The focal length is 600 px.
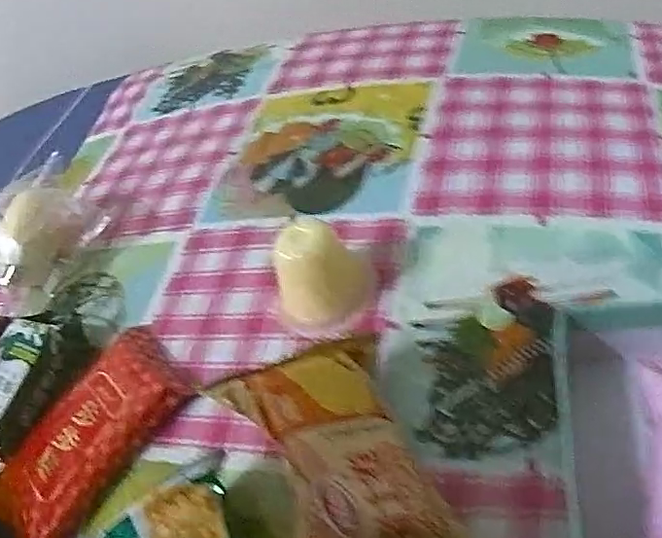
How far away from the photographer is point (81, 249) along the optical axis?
32.0 centimetres

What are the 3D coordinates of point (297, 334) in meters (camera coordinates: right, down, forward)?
(-0.014, 0.027, 0.256)

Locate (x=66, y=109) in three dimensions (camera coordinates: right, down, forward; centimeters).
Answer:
(-26.8, -16.4, 53.9)

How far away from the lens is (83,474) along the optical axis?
0.227 meters

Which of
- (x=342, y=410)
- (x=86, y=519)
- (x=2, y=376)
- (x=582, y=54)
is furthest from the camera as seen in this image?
(x=582, y=54)

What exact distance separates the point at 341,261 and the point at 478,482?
0.104 metres

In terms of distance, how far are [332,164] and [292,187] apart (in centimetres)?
2.5

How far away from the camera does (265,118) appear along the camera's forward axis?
0.381m

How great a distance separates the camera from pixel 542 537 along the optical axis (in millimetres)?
168

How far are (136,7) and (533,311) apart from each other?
0.448 meters

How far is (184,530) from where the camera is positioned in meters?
0.180

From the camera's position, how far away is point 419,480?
169 mm

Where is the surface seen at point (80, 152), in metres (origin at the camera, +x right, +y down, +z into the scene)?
(-0.208, -0.100, 0.453)

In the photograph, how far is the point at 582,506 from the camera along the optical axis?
16.6 cm

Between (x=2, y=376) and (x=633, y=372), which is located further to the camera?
(x=2, y=376)

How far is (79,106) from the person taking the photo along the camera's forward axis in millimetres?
530

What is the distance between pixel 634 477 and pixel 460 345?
85mm

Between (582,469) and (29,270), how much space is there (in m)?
0.295

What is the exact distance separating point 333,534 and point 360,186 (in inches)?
7.67

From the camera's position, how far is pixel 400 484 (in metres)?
0.164

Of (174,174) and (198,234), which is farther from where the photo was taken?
(174,174)

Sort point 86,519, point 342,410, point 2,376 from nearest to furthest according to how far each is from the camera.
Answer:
point 342,410, point 86,519, point 2,376

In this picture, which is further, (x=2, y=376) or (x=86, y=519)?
(x=2, y=376)
